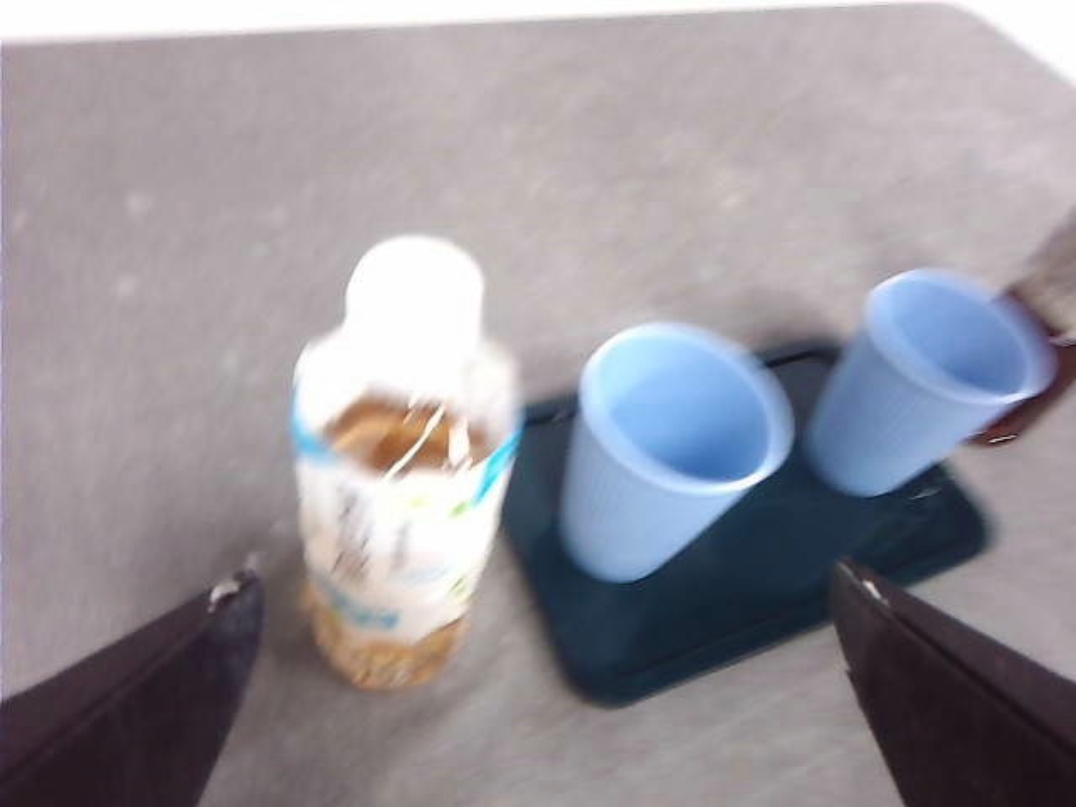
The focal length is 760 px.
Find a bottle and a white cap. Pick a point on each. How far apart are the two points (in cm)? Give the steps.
Bottle: pixel (406, 404), depth ~ 19.2 cm
White cap: pixel (412, 318), depth ~ 17.7 cm
Difference across the image ~ 2.0 cm
Depth difference = 19.2 - 17.7 = 1.5 cm
Total distance = sqrt(difference across the image**2 + depth difference**2) = sqrt(2.0**2 + 1.5**2) = 2.5 cm
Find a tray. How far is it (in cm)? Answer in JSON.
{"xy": [745, 587], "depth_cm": 38.5}
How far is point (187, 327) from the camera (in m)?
0.421
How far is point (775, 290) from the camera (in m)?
0.540
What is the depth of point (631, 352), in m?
0.329
